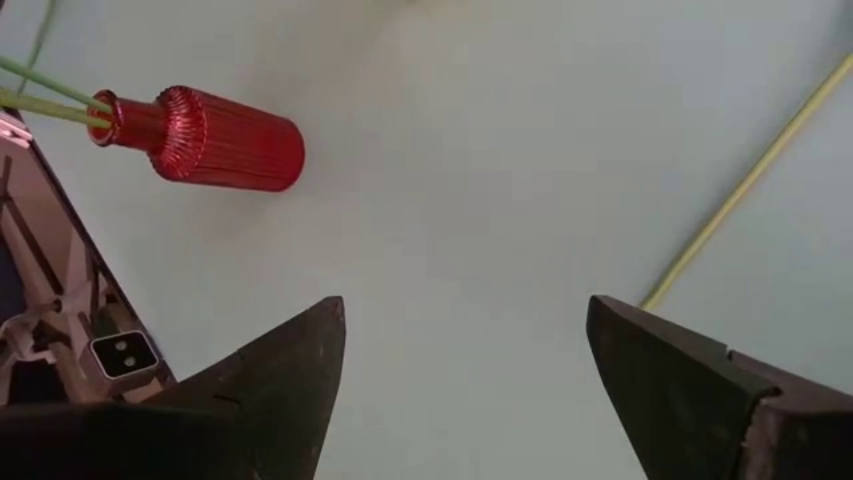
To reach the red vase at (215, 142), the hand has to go left.
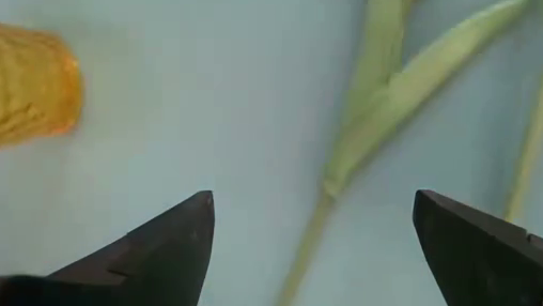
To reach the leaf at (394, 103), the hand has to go right.
